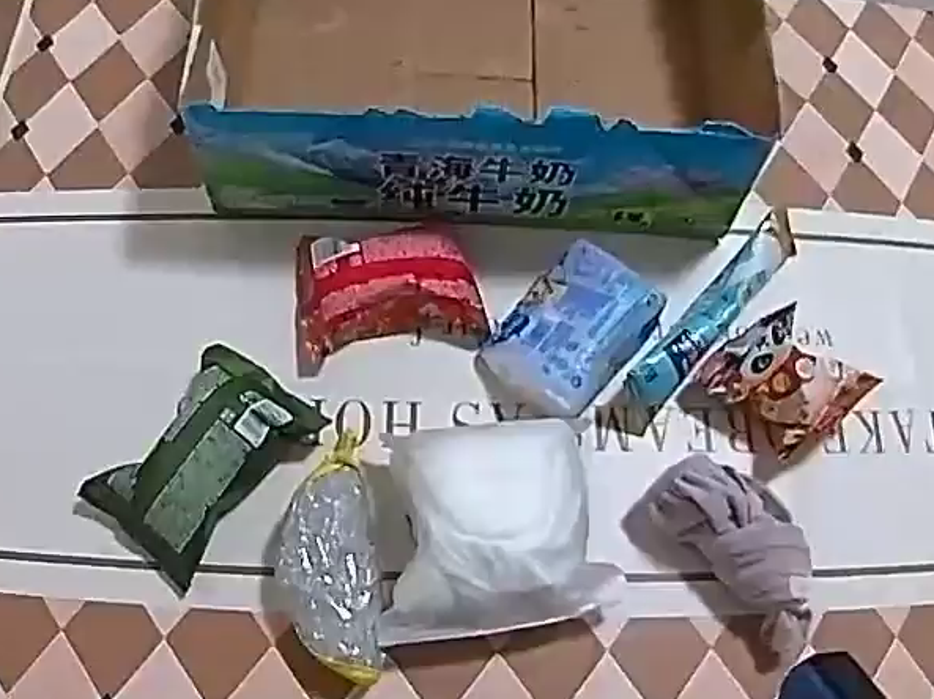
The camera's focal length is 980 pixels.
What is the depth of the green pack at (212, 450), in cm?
50.6
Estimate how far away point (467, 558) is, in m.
0.445
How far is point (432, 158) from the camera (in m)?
0.506
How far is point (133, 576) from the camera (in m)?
0.491
